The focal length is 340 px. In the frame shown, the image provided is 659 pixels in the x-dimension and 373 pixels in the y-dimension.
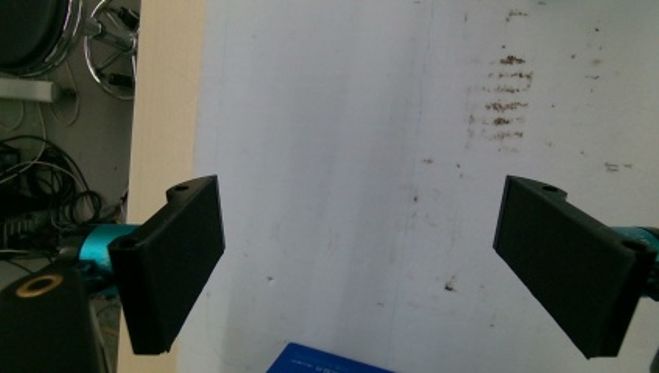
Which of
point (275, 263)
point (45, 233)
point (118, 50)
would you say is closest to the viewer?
point (275, 263)

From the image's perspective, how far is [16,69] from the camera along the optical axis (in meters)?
0.723

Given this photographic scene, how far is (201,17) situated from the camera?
1.067 ft

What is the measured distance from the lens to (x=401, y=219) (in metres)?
0.273

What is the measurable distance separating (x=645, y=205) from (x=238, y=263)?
0.319 m

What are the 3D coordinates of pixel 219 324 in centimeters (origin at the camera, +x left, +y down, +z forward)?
(10.5, 13.4, 32.5)

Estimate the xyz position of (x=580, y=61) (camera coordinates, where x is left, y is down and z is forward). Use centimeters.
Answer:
(-17.7, -8.7, 23.4)

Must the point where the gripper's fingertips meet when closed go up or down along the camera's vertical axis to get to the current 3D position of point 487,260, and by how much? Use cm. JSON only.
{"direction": "down", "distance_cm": 5.1}

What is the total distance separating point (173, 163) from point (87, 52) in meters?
1.109

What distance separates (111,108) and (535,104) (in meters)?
1.314

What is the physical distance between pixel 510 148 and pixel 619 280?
0.680ft

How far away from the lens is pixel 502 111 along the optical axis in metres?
0.249

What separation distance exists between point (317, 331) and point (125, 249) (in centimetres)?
26.3

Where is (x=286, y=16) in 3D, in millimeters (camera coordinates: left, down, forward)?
(35, -146, 288)

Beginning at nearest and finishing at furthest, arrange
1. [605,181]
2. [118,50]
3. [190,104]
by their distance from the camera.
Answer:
[605,181], [190,104], [118,50]

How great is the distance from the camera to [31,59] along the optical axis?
2.319 ft

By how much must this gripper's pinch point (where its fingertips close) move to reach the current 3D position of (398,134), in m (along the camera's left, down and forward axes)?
(-0.046, -0.048, 0.157)

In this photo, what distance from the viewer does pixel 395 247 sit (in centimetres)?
27.6

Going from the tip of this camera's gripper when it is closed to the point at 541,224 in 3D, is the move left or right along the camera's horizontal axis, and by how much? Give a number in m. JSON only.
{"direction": "right", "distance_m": 0.045}

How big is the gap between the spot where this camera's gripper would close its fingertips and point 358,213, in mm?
171

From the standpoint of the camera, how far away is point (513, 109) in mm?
247

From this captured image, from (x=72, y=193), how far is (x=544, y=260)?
1.492 meters

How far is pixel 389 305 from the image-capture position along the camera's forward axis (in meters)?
0.280

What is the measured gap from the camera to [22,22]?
0.693 metres

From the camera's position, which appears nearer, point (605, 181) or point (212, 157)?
point (605, 181)

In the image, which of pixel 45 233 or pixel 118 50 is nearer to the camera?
pixel 118 50
